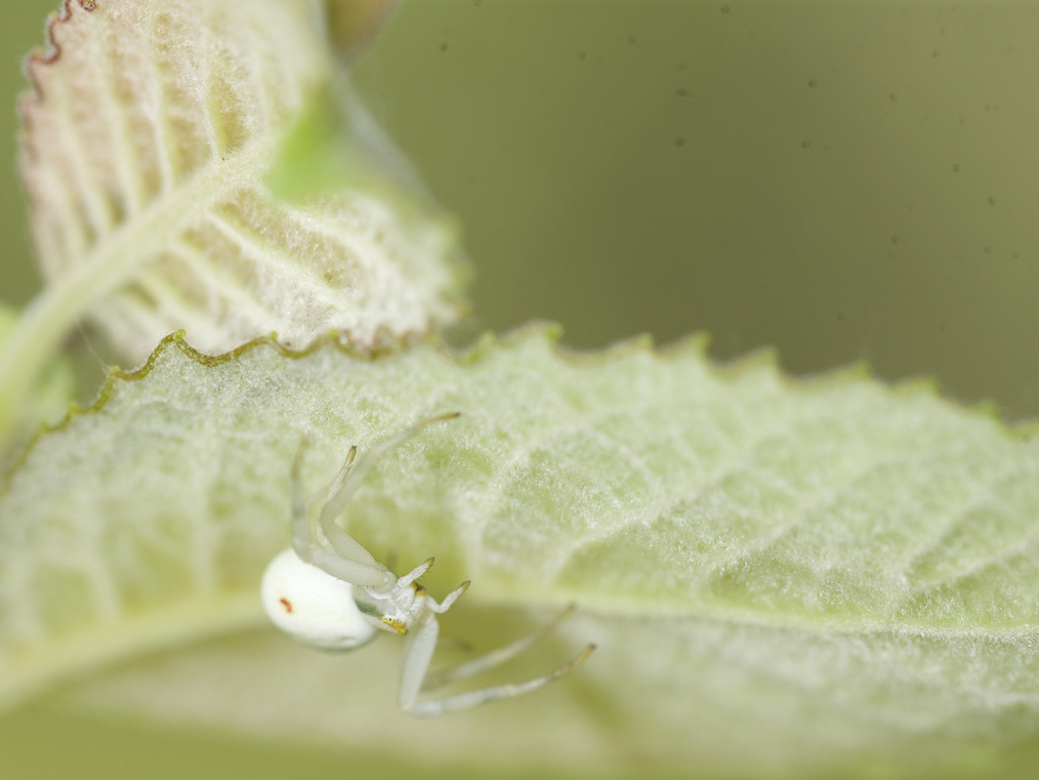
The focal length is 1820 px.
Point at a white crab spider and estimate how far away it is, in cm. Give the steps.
Position in the image: (376, 594)
Edges: (290, 492), (505, 697)
Apparent size = √((505 − 290)² + (697 − 492)²) = 297 px
Actual size ≈ 1.4 cm
Distance from the camera = focal length × actual size / apparent size = 1820 × 1.4 / 297 = 8.6 cm
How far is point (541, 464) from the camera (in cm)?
7.3
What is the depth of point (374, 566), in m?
0.086
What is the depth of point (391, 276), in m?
0.075
